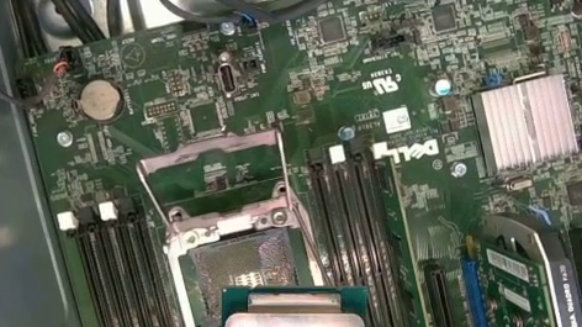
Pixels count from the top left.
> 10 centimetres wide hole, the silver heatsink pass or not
yes
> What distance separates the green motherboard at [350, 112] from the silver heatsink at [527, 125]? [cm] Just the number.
9.0
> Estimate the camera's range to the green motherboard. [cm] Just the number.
25.6
